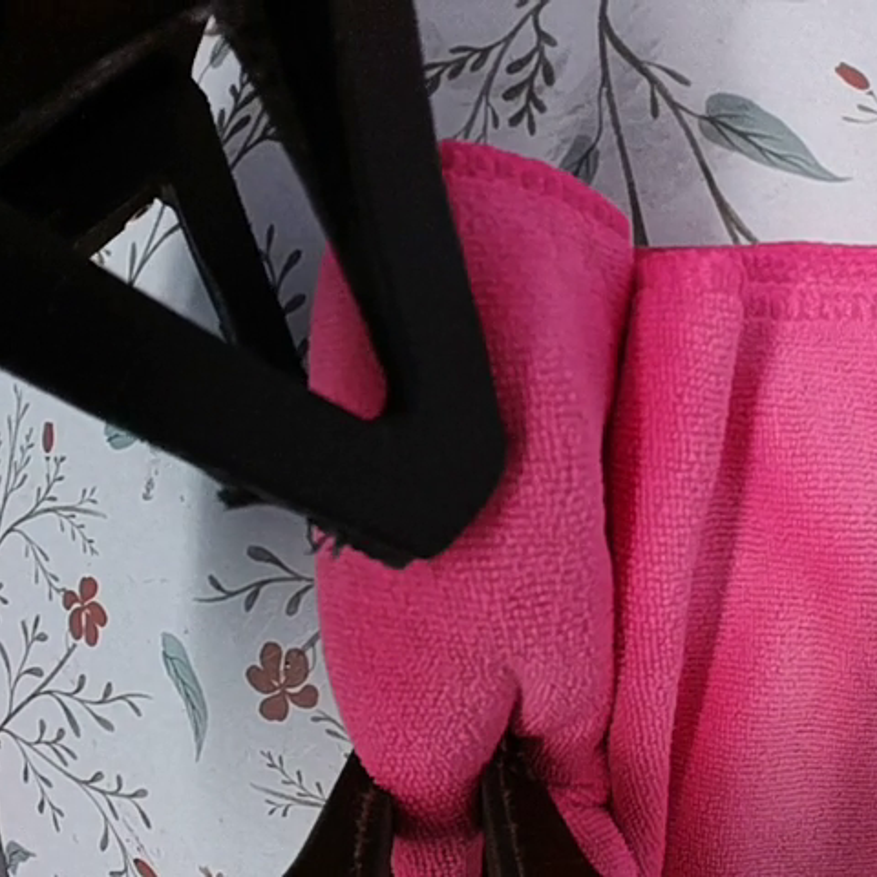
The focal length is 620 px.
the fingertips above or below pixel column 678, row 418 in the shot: below
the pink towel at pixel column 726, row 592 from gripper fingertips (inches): 2.2
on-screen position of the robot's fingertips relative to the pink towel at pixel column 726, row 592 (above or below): below
